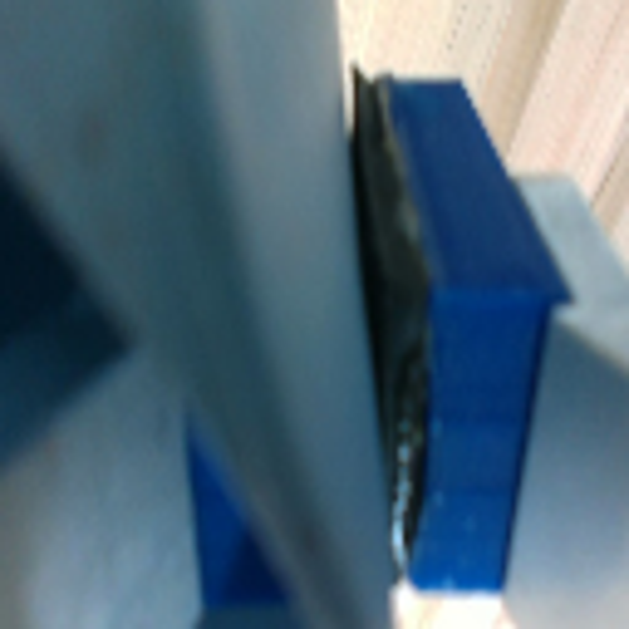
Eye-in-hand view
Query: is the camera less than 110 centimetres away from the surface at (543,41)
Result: yes
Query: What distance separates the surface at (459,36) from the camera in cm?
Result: 44.2 centimetres
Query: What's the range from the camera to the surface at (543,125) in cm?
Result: 48.0 centimetres
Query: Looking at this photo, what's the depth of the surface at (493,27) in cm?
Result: 44.3 centimetres
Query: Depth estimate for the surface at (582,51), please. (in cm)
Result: 46.0 centimetres
